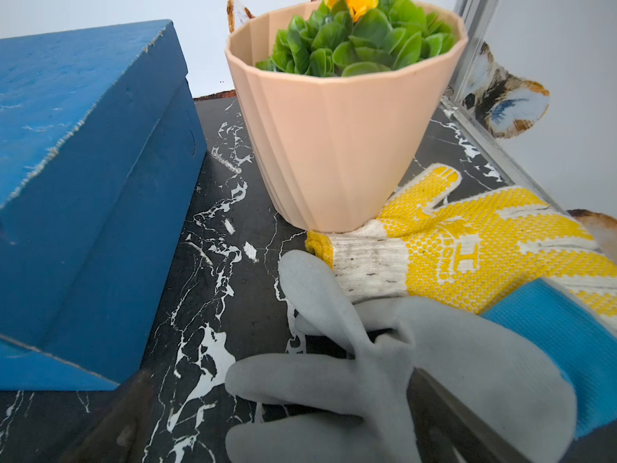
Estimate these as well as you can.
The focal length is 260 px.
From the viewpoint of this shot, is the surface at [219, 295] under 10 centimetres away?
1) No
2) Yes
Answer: 1
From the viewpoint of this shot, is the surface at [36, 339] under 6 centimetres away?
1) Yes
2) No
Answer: 2
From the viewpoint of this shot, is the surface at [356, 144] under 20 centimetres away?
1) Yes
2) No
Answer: 1
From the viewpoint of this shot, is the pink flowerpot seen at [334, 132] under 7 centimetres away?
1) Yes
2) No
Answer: 2
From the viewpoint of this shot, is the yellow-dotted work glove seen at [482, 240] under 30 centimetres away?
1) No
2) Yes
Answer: 2
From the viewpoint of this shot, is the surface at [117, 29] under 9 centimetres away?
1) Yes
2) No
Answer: 2
